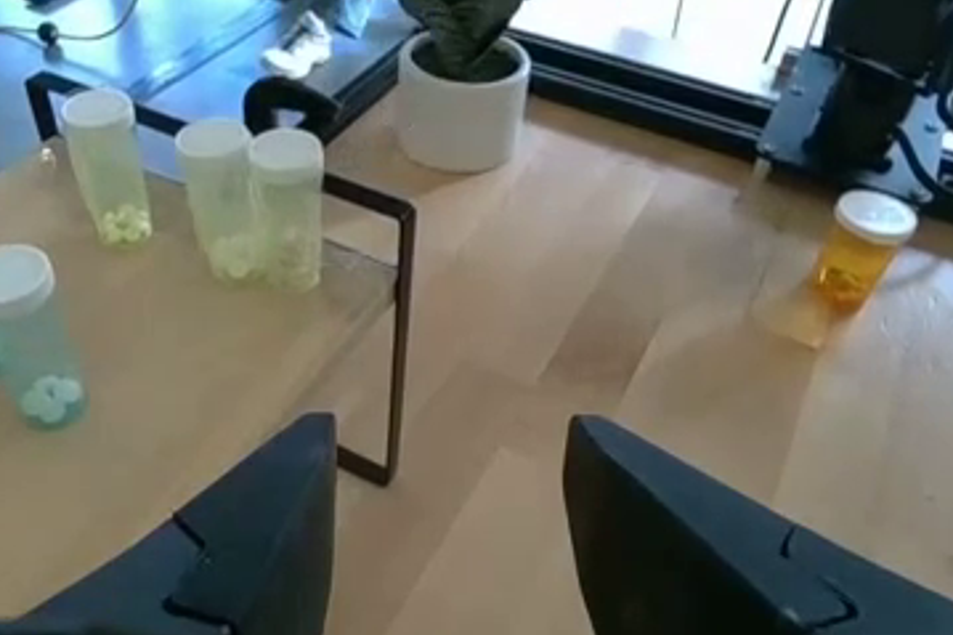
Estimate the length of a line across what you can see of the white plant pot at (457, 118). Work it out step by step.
True size ≈ 9.8 cm
Opposite edges: (396, 99), (523, 107)
Size in the image = √((523 - 396)² + (107 - 99)²) = 127 px
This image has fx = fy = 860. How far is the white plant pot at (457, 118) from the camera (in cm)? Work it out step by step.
Distance from the camera = focal length × true size / size in the image = 860 × 9.8 / 127 = 66.4 cm
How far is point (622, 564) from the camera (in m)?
0.09
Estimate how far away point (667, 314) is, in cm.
56.3
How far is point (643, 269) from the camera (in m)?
0.60
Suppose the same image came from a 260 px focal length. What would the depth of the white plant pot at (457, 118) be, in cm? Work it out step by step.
Distance from the camera = focal length × true size / size in the image = 260 × 9.8 / 127 = 20.1 cm
